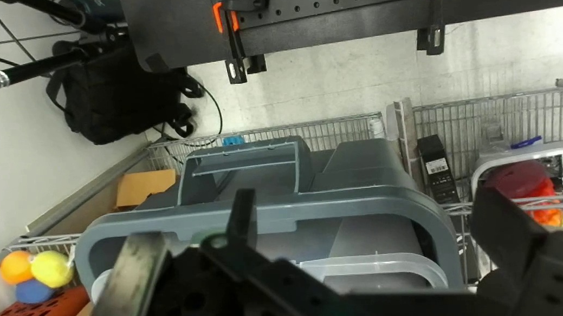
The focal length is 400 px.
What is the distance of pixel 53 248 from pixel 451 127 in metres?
1.11

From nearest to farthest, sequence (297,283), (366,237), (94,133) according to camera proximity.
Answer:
1. (297,283)
2. (366,237)
3. (94,133)

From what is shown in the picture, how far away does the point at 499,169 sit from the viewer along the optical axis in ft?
3.35

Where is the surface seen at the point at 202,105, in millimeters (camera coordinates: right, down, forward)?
(-288, -194, 1475)

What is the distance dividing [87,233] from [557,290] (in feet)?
1.53

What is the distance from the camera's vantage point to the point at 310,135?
4.617 ft

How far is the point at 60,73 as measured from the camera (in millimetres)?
1149

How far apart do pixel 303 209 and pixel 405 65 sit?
3.369 ft

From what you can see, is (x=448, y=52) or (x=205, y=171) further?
(x=448, y=52)

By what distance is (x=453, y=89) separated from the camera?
4.111 ft

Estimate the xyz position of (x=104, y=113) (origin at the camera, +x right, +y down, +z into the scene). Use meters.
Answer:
(-0.511, -0.129, 1.173)

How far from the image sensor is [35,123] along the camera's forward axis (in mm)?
1105

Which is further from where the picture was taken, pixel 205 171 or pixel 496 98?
pixel 496 98

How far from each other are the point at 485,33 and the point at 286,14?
0.91m

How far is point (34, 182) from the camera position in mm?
1078

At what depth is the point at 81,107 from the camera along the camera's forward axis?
1.15 meters

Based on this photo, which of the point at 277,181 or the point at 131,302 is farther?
the point at 277,181

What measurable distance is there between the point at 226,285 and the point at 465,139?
4.051 feet

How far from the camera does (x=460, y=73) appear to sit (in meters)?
1.23

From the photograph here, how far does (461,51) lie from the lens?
121.0 cm

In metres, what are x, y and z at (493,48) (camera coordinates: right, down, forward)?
(0.642, -0.333, 1.187)

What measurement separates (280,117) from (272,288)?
1344mm

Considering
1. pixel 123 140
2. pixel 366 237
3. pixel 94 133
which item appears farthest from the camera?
pixel 123 140
